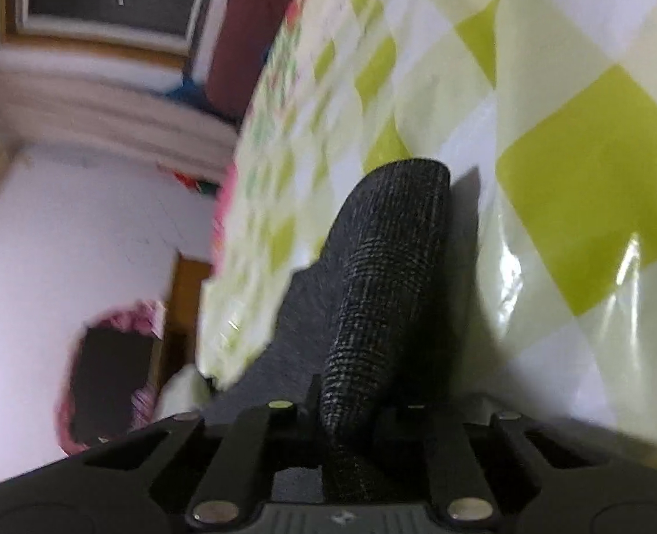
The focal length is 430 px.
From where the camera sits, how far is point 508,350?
127 millimetres

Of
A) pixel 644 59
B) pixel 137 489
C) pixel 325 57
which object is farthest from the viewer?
pixel 325 57

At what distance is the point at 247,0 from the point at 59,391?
218.3cm

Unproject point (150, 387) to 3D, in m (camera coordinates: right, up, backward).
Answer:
(-0.831, -0.553, -1.837)

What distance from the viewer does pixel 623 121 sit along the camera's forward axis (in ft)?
0.32

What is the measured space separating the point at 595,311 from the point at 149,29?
2846mm

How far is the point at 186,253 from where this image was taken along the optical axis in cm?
253.3

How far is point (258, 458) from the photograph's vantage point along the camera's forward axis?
0.240ft

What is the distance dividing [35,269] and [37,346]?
47.2 cm

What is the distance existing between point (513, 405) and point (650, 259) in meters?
0.06

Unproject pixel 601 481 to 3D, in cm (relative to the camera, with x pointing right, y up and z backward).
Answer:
(4.4, -3.4, -5.3)

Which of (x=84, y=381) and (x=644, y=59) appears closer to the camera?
(x=644, y=59)

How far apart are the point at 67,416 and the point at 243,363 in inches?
63.36

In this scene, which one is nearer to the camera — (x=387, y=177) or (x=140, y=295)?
(x=387, y=177)

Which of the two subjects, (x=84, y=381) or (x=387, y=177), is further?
(x=84, y=381)

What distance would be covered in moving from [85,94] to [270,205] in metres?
2.38

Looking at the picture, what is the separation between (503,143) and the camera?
14.9 cm

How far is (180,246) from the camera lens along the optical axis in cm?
254.0

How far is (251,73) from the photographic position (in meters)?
2.16

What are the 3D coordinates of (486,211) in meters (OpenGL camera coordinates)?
(0.059, 0.021, -0.153)

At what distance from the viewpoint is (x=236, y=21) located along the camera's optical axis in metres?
1.95

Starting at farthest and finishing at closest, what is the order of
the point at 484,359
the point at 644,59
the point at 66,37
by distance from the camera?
the point at 66,37 > the point at 484,359 > the point at 644,59

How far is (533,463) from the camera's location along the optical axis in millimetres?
64
